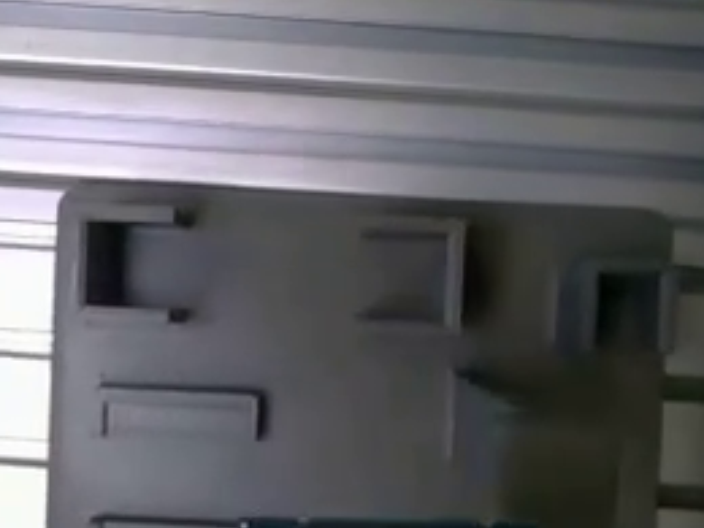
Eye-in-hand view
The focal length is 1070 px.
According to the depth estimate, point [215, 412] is 368 mm from the camera.
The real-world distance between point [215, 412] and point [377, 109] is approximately 122 mm.
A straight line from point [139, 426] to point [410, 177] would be 130 mm long.
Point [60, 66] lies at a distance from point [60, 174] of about 39 mm.
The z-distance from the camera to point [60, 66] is 387 mm.
